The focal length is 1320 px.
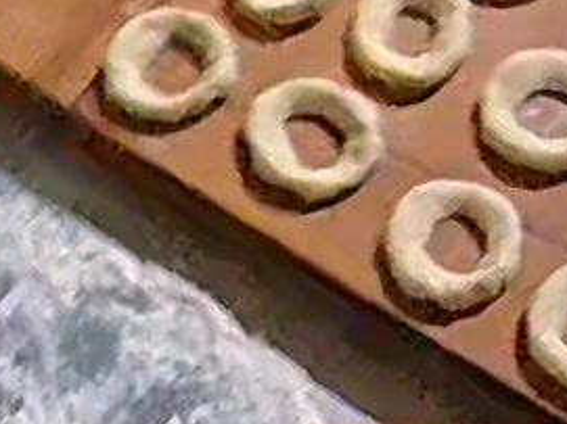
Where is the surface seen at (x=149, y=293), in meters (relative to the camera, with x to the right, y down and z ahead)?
(-0.067, 0.041, 0.655)

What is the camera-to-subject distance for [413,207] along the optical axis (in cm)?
61.7

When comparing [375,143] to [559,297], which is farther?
[375,143]

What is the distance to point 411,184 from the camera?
0.63 m

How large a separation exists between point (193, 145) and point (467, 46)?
14.8 centimetres

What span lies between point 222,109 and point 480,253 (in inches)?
5.77

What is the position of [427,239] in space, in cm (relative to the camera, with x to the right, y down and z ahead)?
(6.7, 1.3, 61.7)

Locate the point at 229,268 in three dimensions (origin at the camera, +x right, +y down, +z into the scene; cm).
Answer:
(-2.7, 2.8, 65.0)

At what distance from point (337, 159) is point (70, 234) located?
0.14 meters

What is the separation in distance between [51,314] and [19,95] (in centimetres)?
11.8

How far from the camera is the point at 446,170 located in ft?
2.10

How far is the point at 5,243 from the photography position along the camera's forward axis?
67.4 centimetres

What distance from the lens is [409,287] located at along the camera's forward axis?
0.61 m

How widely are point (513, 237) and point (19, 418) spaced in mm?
246

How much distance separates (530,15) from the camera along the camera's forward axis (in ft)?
2.21

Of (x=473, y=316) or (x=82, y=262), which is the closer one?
(x=473, y=316)

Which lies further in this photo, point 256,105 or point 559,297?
point 256,105

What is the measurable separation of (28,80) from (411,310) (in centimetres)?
23.2

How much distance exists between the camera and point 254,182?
640 mm

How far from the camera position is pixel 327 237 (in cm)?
62.6

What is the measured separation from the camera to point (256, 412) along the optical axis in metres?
0.62
